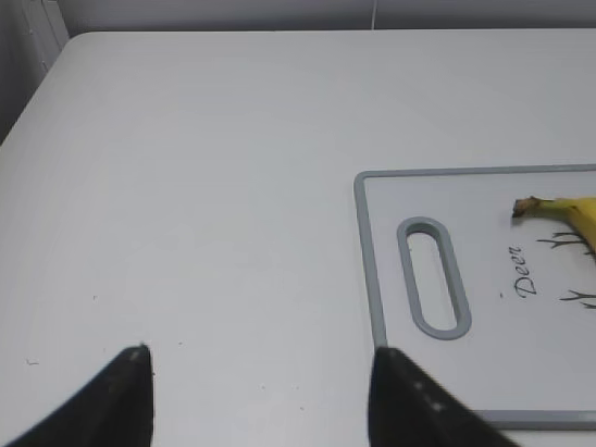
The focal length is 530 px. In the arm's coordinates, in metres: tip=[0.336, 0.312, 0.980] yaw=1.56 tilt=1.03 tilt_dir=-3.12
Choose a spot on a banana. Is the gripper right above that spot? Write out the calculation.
Banana: pixel (565, 213)
Spot straight below the gripper: below the image
Gap right in the image ~ 0.231 m
Gap up in the image ~ 0.233 m
Image right, in the arm's axes = (cos(yaw), sin(yaw)) = (cos(1.56), sin(1.56)) = (0.011, 1.000)
Image up, in the arm's axes = (-sin(yaw), cos(yaw)) = (-1.000, 0.011)
Move = gap right * image right + gap up * image up = 0.231 * (0.011, 1.000) + 0.233 * (-1.000, 0.011) = (-0.230, 0.234) m
Goal = tip + move = (0.336, 0.312) + (-0.230, 0.234) = (0.106, 0.546) m
Distance to move = sqrt((-0.230)**2 + 0.234**2) = 0.328 m
Lined up (within 0.02 m)? 0.328 >= 0.02, so no
